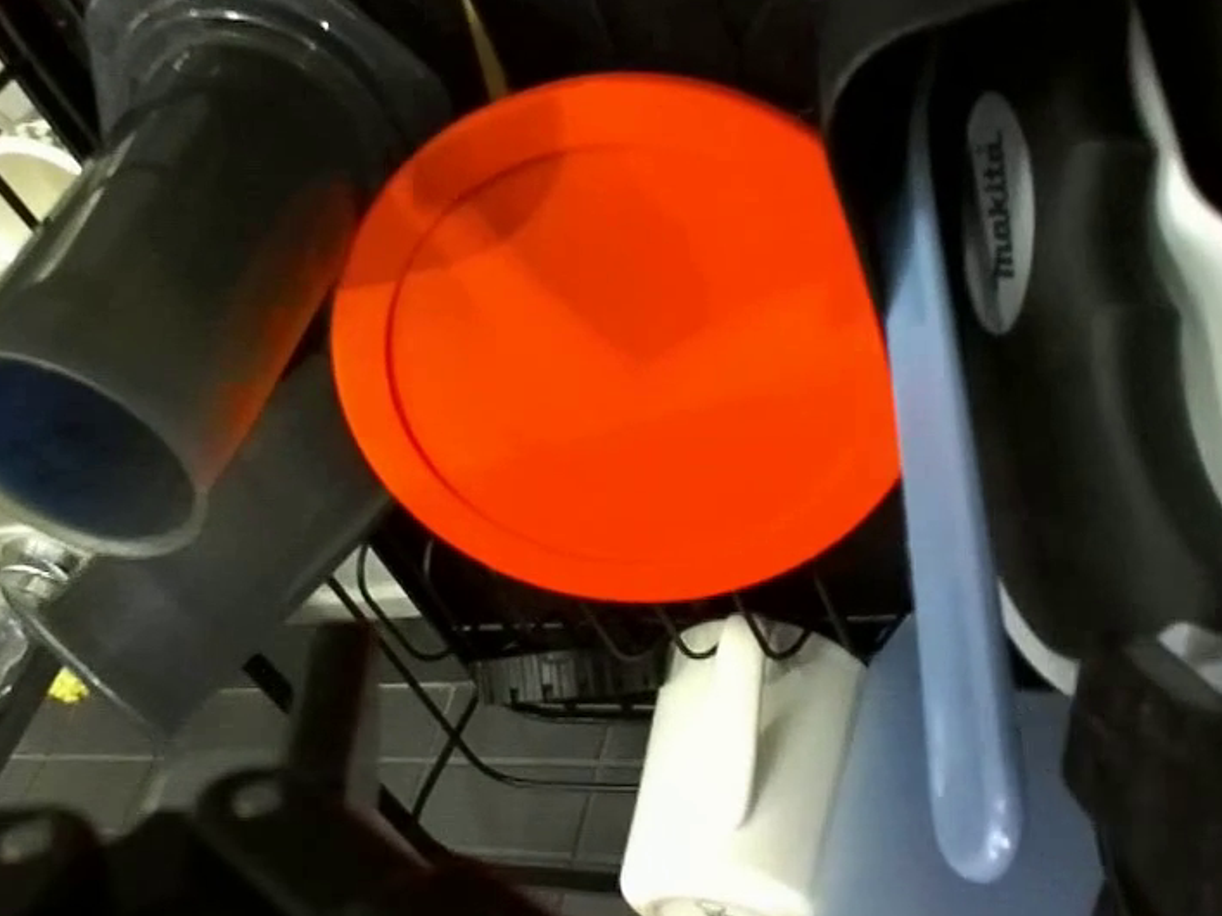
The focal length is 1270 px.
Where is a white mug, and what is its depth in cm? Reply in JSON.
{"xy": [719, 794], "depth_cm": 43.3}
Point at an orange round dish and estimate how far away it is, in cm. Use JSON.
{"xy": [619, 344], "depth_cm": 34.7}
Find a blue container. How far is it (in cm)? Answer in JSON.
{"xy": [878, 863], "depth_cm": 38.6}
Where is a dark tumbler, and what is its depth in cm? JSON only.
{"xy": [99, 327], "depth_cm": 25.8}
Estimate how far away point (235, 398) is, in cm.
28.1
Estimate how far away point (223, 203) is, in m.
0.294
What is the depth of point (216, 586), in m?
0.385
